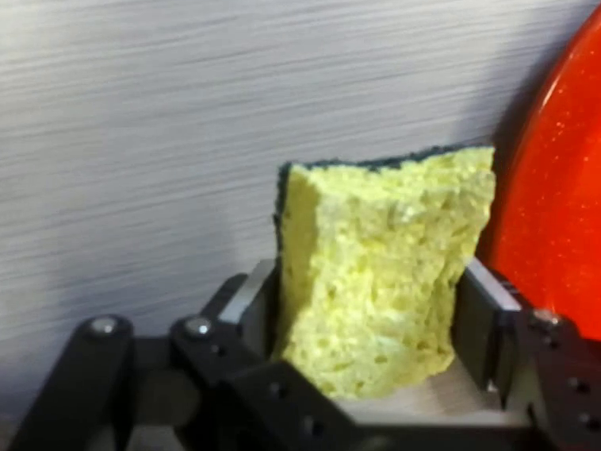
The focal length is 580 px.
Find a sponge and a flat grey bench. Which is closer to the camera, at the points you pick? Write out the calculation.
Sponge: pixel (386, 275), depth ≈ 14.1 cm
Flat grey bench: pixel (56, 131), depth ≈ 18.0 cm
Comparison: 14.1 < 18.0
Closer to the camera: sponge
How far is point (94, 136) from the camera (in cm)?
18.4
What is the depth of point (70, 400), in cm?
9.9
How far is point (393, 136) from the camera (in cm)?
21.0
